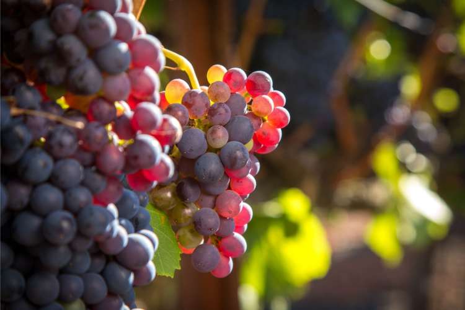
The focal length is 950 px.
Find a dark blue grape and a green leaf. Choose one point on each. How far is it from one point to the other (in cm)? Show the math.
Dark blue grape: pixel (97, 28), depth ≈ 40.7 cm
Green leaf: pixel (165, 245), depth ≈ 52.7 cm
Difference across the image ≈ 10.6 cm
Depth difference = 52.7 - 40.7 = 12.0 cm
Straight-line distance = sqrt(difference across the image^2 + depth difference^2) = sqrt(10.6^2 + 12.0^2) = 16.0 cm
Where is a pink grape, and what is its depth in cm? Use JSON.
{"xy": [160, 170], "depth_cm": 43.3}
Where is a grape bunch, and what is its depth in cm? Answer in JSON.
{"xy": [218, 161], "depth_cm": 49.4}
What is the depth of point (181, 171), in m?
0.50
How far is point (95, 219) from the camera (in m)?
0.41
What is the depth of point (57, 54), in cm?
40.8
